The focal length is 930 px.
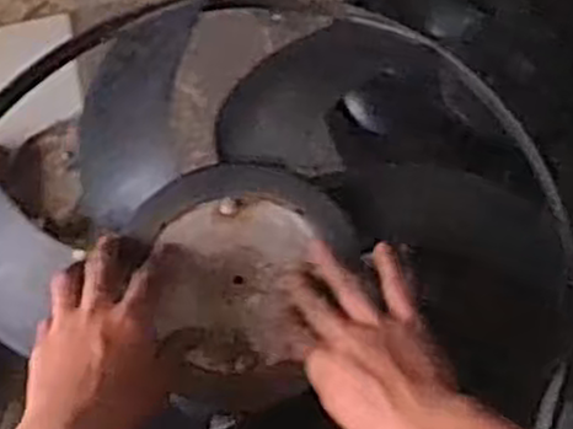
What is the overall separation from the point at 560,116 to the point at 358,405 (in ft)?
1.87

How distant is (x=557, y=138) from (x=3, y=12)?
2.051 ft

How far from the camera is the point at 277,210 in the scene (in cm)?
65.4

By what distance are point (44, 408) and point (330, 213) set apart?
22.9cm

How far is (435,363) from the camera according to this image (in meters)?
0.51

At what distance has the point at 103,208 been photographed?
70.7cm

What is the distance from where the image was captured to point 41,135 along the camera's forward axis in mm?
1023

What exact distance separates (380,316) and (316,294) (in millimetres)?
60

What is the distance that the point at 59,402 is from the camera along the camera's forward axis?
20.52 inches

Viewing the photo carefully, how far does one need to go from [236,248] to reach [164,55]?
6.67 inches

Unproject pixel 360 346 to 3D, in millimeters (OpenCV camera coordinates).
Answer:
(43, 75, 531)

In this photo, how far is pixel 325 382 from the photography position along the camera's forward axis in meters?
0.54

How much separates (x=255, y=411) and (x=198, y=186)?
0.527 ft

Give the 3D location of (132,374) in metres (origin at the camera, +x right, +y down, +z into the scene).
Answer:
(-0.086, 0.091, 0.535)

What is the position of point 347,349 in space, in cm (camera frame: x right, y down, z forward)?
(3.5, 7.8, 53.4)

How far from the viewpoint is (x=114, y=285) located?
1.940ft

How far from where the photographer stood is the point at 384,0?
103.5 cm

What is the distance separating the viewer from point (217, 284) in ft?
2.10
